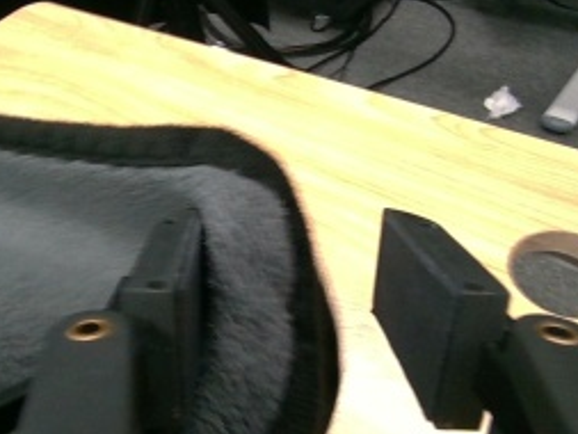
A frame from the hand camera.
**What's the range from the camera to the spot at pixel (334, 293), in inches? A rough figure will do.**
About 10 in

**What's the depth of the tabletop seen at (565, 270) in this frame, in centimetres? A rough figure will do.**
About 24 cm

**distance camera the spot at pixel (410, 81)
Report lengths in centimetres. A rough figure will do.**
About 135 cm

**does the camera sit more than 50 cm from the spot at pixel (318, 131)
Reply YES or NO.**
NO

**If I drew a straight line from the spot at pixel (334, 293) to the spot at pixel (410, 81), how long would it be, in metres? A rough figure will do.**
About 1.21 m

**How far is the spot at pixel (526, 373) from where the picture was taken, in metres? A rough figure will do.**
About 0.06 m

